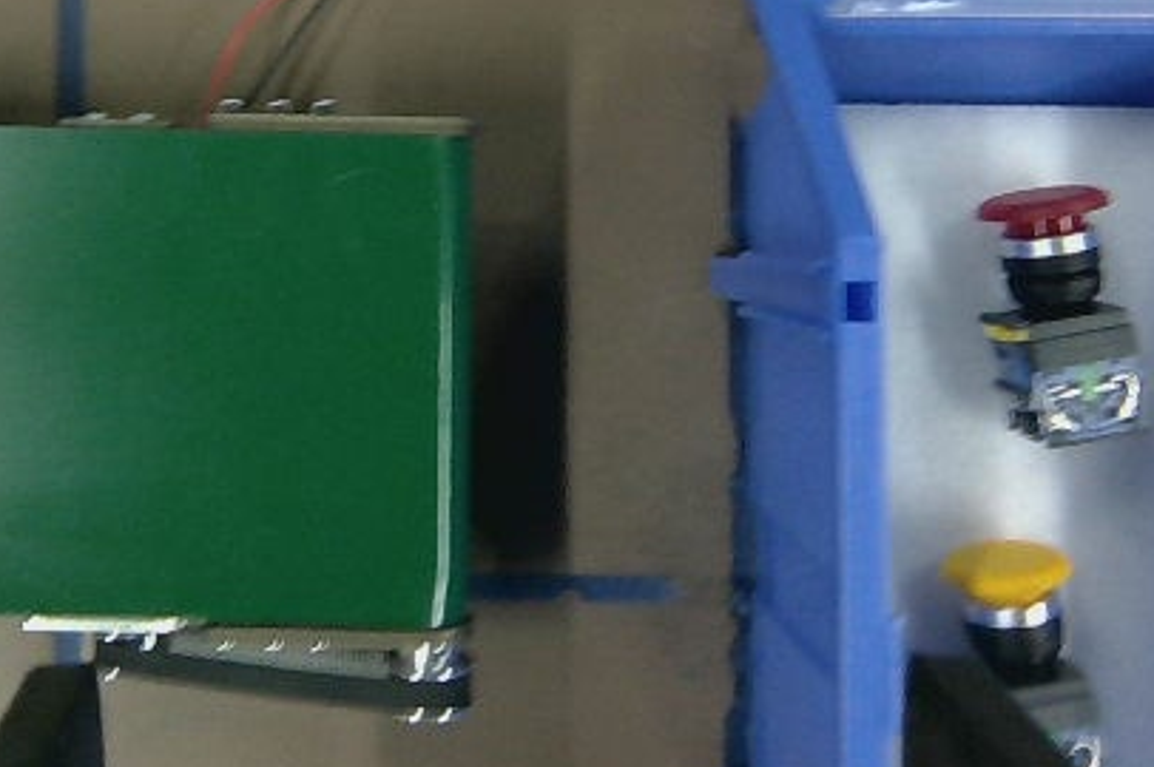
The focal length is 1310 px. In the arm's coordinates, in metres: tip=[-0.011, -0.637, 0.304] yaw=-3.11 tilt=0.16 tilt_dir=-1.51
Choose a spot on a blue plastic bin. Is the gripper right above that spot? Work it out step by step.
Blue plastic bin: at (862, 21)
Spot straight below the gripper: (447, 458)
Gap right in the picture: about 0.128 m
Gap up in the picture: about 0.130 m
Picture right, in the arm's axes = (cos(yaw), sin(yaw)) = (cos(-3.11), sin(-3.11)) = (-1.000, -0.032)
Picture up, in the arm's axes = (-sin(yaw), cos(yaw)) = (0.032, -1.000)
Move = gap right * picture right + gap up * picture up = 0.128 * (-1.000, -0.032) + 0.130 * (0.032, -1.000) = (-0.124, -0.134) m
Target = tip + move = (-0.011, -0.637) + (-0.124, -0.134) = (-0.135, -0.771) m
Distance to move = sqrt((-0.124)^2 + (-0.134)^2) = 0.183 m
Lined up (within 0.02 m)? 0.183 >= 0.02, so no
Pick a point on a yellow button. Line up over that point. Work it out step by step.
Yellow button: at (1001, 575)
Spot straight below the gripper: (447, 458)
Gap right in the picture: about 0.178 m
Gap up in the picture: about -0.044 m
Picture right, in the arm's axes = (cos(yaw), sin(yaw)) = (cos(-3.11), sin(-3.11)) = (-1.000, -0.032)
Picture up, in the arm's axes = (-sin(yaw), cos(yaw)) = (0.032, -1.000)
Move = gap right * picture right + gap up * picture up = 0.178 * (-1.000, -0.032) + (-0.044) * (0.032, -1.000) = (-0.179, 0.038) m
Target = tip + move = (-0.011, -0.637) + (-0.179, 0.038) = (-0.190, -0.599) m
Distance to move = sqrt((-0.179)^2 + 0.038^2) = 0.183 m
Lined up before moving (within 0.02 m)? 0.183 >= 0.02, so no
